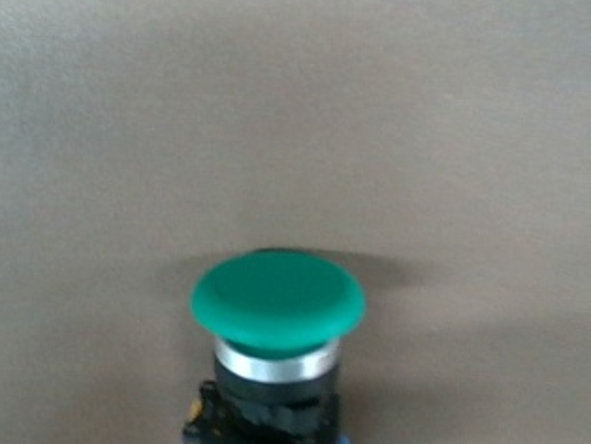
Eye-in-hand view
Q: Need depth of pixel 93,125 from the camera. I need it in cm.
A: 17.4
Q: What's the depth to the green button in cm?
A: 16.2
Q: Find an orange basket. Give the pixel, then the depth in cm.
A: No orange basket in view.
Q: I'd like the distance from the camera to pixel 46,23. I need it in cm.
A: 16.8
